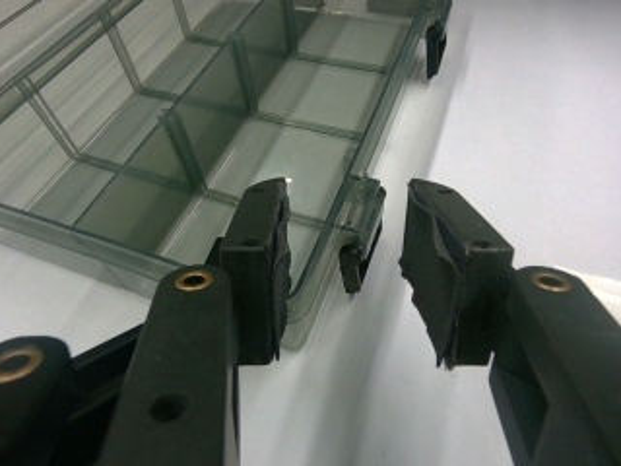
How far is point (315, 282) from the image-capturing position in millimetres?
107

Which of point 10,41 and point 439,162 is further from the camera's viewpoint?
point 10,41

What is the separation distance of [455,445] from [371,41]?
0.194 metres

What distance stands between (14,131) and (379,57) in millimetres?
165

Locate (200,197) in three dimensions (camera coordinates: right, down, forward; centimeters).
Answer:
(-4.3, -1.4, 16.8)

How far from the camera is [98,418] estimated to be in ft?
0.199

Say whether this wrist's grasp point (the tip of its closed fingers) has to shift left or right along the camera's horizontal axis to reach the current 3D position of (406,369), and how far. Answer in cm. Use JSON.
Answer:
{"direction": "right", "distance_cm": 2.2}

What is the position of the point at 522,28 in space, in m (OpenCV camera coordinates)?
(0.117, -0.113, 0.228)

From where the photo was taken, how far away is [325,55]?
0.218 m

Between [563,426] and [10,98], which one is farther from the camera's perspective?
[10,98]

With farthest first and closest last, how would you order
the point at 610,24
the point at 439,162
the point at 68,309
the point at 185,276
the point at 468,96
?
1. the point at 610,24
2. the point at 468,96
3. the point at 439,162
4. the point at 68,309
5. the point at 185,276

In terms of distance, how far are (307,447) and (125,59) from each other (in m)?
0.183

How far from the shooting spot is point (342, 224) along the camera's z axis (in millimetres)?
116

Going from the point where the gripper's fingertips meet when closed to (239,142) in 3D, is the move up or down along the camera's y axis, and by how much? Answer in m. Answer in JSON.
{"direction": "up", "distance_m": 0.035}

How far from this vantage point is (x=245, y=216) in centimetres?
8.9

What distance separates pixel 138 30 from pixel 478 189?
171mm

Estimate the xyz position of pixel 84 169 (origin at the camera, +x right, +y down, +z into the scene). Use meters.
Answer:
(-0.097, -0.027, 0.182)

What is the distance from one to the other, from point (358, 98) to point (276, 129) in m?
0.042

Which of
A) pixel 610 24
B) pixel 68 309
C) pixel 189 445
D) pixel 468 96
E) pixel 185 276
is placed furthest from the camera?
pixel 610 24

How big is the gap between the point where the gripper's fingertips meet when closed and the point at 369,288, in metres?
0.044

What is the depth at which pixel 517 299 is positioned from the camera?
2.80 inches

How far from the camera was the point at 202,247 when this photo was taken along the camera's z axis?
0.508ft

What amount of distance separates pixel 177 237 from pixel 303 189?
52 mm

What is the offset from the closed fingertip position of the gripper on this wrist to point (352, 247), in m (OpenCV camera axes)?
(0.005, 0.009, 0.012)

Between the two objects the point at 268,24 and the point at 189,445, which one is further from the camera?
the point at 268,24

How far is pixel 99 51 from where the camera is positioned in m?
0.183

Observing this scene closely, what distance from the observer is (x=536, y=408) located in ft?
0.214
